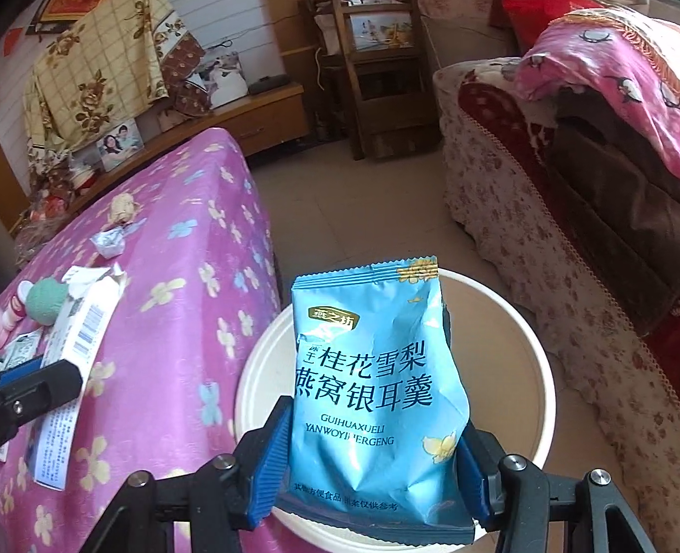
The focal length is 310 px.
### Check the photo: how much farther is the point at (291, 193) than the blue snack packet near (374, 368) in metres? Digits only.
1.146

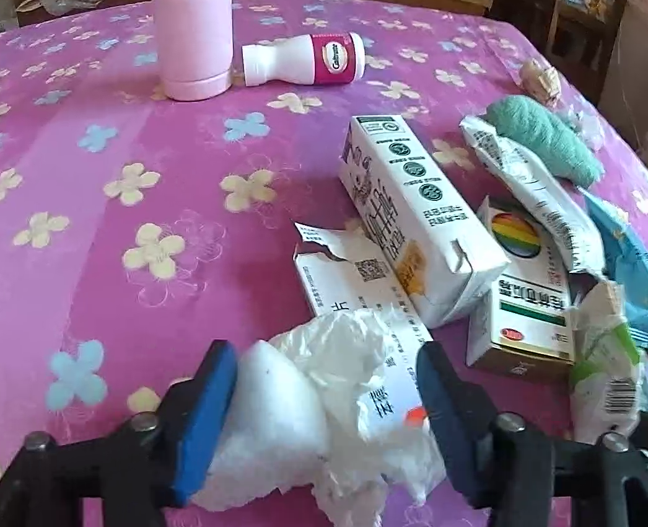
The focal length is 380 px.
### Check the photo: how much farther is the point at (196, 248) than the white wad near (318, 397) in metres? Digits only.
0.088

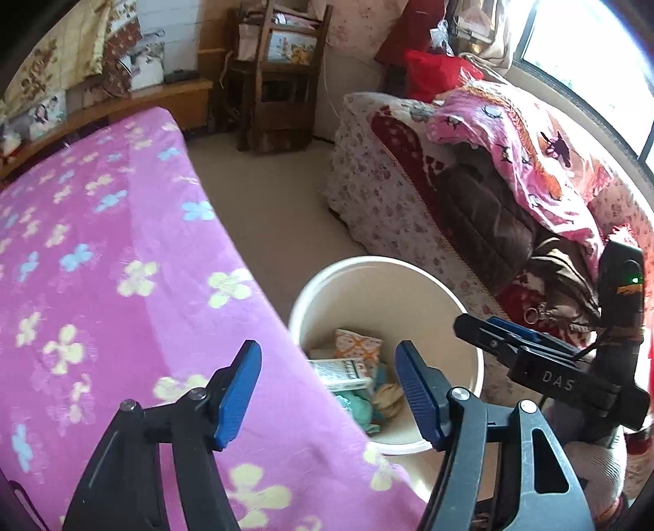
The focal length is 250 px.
### Check the photo: how much farther is the point at (360, 409) than the point at (279, 458) in metres? Digits only.
0.260

